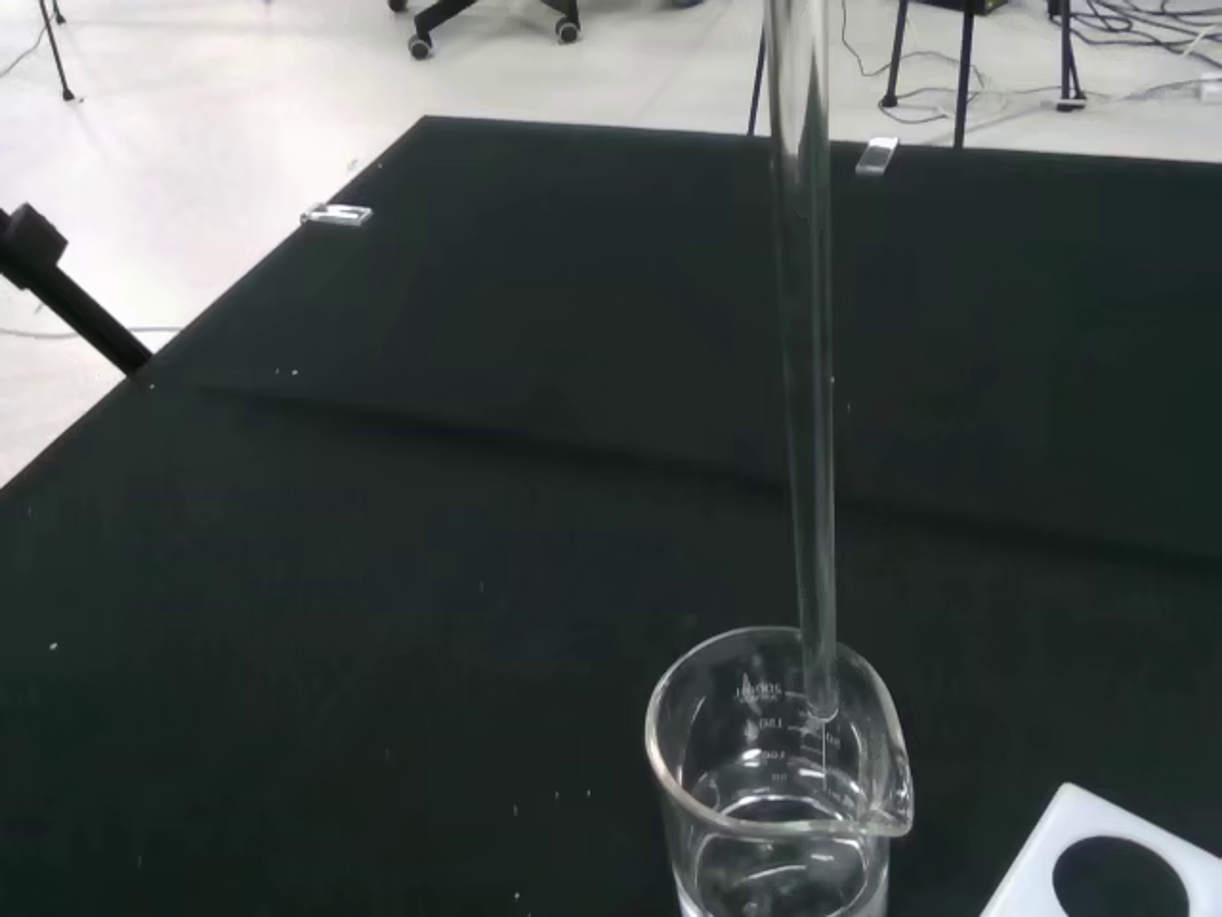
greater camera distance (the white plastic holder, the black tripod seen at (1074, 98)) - the black tripod
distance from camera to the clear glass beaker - 14.6 inches
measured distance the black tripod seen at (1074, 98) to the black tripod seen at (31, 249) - 81.3 inches
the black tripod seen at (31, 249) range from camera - 24.7 inches
